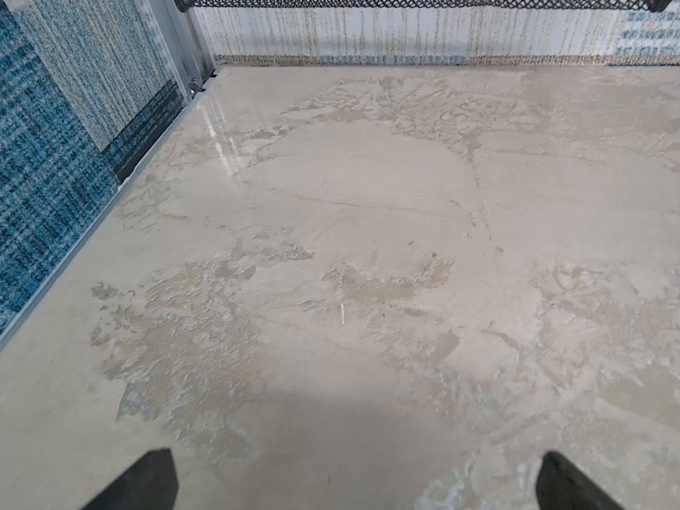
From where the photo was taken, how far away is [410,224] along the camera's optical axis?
23.9cm

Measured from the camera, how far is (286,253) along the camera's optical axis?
23.7cm

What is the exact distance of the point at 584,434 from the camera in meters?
0.154

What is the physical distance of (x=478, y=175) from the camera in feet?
0.852

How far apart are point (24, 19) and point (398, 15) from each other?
0.304 meters

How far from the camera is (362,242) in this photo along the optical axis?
235 mm

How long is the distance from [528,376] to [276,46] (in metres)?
0.386

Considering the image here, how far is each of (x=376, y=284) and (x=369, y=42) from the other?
277 millimetres

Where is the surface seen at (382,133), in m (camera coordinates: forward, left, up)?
(0.304, -0.035, 0.092)

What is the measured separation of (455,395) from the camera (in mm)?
171

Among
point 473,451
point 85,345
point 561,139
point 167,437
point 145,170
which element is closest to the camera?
point 473,451

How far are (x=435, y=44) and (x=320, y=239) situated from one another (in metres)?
0.259

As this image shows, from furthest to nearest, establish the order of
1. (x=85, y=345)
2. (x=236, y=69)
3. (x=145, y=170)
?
(x=236, y=69) > (x=145, y=170) > (x=85, y=345)

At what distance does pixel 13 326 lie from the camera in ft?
0.750

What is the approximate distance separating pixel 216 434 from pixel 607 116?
0.336 m

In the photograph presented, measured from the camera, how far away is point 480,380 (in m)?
0.174

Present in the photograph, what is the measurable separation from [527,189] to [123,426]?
0.264m

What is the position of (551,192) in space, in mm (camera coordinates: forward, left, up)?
(242, -139, 38)

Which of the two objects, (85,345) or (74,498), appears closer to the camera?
(74,498)

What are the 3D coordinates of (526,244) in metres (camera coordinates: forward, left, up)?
(0.219, -0.110, 0.006)

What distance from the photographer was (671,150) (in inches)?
9.97

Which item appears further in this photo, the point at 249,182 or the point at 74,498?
the point at 249,182

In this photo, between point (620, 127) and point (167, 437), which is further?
point (620, 127)
